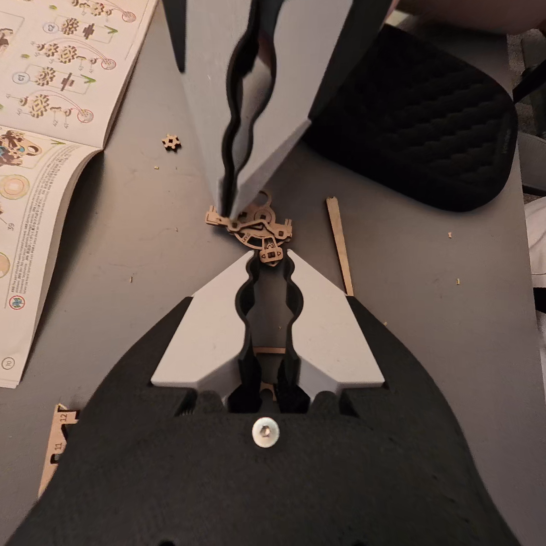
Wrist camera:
Give the depth of the point at (x=383, y=322) relative to the camera.
159 mm
Give the depth of the point at (x=88, y=223) relative to the camera.
146 mm
Give the depth of the point at (x=168, y=269) relative to the camera.
147 mm
Give the depth of the point at (x=352, y=280) relative to the camera.
162 mm
Give the depth of the point at (x=137, y=221) relative to the camera.
150 mm
Give the depth of the point at (x=530, y=107) relative to the camera.
1201 mm
For this image, determine the depth of the point at (x=360, y=329).
80 mm
Please estimate how far the point at (x=383, y=322) lies from the point at (x=88, y=223).
205 mm
